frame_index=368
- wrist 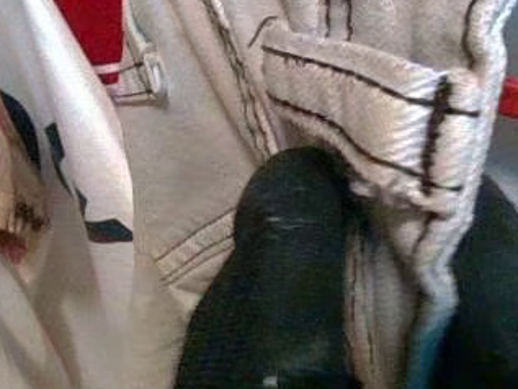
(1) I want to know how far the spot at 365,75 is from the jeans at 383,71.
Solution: ~0.3 centimetres
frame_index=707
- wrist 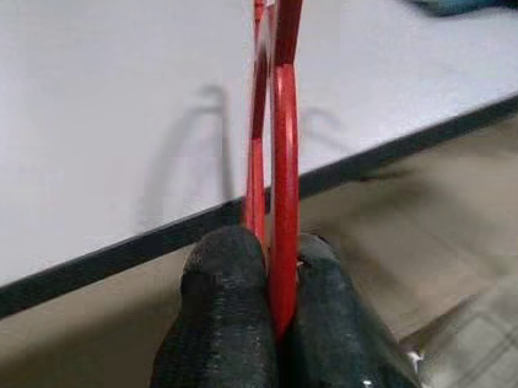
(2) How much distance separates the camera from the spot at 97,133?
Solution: Around 24.9 centimetres.
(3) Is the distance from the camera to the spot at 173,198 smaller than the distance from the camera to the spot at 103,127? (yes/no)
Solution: yes
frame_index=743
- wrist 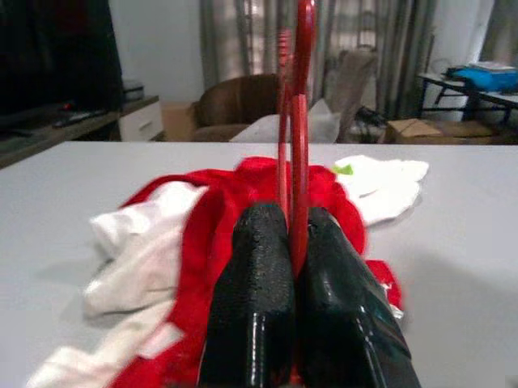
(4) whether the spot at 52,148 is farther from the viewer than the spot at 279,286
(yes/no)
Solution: yes
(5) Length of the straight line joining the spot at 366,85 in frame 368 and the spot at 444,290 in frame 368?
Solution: Looks like 2.3 centimetres.
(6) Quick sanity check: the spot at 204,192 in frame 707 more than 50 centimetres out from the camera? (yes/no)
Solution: no
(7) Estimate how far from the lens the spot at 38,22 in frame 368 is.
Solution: The spot at 38,22 in frame 368 sits about 41.1 centimetres away.
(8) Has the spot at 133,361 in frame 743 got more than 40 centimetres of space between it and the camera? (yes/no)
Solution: no
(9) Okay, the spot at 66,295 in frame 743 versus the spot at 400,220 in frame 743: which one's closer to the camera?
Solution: Looks like the spot at 66,295 in frame 743.
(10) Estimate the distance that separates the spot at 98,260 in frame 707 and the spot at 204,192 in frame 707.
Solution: approx 5.4 centimetres
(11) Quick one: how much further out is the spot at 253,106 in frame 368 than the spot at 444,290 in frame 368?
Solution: Just about 5.0 centimetres.
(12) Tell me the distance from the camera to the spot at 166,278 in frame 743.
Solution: It's 28.8 centimetres away.
